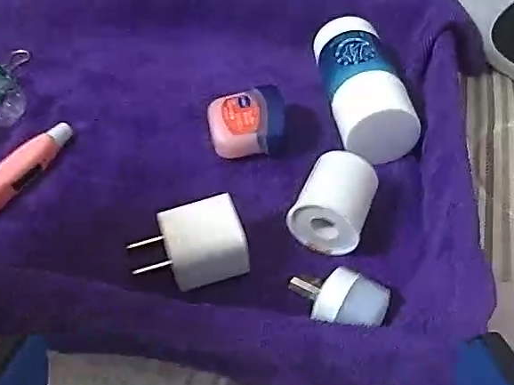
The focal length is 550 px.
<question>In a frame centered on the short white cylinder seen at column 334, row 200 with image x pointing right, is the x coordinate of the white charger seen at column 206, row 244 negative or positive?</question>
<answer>Negative.</answer>
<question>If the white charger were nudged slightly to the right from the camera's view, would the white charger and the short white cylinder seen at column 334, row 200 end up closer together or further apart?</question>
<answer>Closer together.</answer>
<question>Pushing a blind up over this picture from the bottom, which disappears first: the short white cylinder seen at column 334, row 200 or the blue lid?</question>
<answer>The short white cylinder.</answer>
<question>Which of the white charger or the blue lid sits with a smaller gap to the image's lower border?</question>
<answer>The white charger.</answer>
